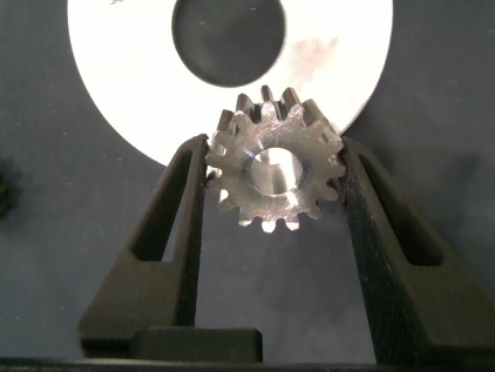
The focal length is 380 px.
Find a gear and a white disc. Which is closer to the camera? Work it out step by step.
Gear: pixel (276, 144), depth ≈ 10.9 cm
White disc: pixel (161, 106), depth ≈ 17.3 cm
Compare the depths: 10.9 < 17.3
Answer: gear
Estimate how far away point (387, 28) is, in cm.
16.5
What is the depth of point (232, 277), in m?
0.207
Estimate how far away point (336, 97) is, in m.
0.173
